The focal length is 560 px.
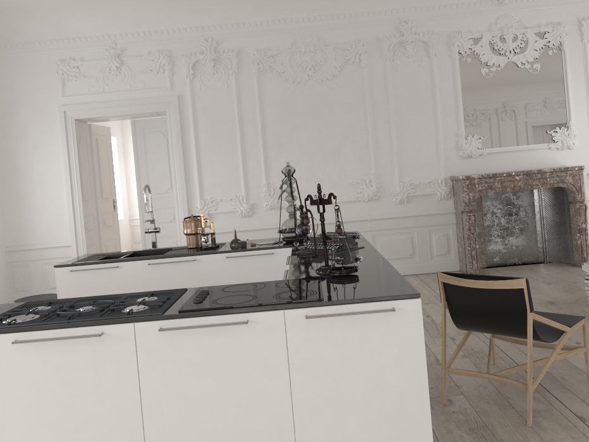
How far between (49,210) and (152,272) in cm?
364

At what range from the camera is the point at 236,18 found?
279 inches

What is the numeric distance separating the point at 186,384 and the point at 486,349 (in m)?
2.66

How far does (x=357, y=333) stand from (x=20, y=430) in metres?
1.48

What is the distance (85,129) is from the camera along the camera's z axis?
772cm

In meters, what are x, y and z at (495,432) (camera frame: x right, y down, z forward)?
(1.05, 1.10, 2.99)

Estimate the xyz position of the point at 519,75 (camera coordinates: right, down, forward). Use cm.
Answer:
(293, -189, 714)

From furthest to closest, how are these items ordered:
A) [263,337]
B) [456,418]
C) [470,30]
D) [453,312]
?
[470,30] → [453,312] → [456,418] → [263,337]

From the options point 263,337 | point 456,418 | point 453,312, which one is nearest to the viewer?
point 263,337

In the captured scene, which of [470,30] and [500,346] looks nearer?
[500,346]

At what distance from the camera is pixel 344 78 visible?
7167 millimetres

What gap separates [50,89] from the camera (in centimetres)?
724

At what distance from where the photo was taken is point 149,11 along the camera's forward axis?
7.00m

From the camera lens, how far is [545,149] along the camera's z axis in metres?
7.20

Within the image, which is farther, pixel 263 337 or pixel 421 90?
pixel 421 90

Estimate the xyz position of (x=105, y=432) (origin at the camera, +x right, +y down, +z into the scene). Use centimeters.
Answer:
(-80, 89, 243)

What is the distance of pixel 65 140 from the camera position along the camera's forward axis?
7242 millimetres

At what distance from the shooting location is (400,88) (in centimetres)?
717

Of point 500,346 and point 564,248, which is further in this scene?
point 564,248

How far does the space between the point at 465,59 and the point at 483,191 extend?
1769mm

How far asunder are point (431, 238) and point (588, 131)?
8.10 ft

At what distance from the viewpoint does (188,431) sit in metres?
2.42

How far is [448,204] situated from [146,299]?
5339mm
